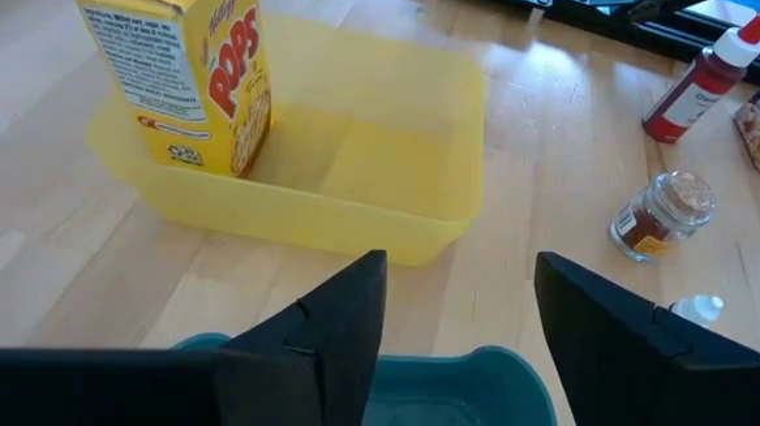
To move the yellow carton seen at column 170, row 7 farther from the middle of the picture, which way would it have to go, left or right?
Left
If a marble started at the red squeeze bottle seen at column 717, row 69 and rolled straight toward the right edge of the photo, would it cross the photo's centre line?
No
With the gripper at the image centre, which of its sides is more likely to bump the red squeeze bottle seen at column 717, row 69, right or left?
Right
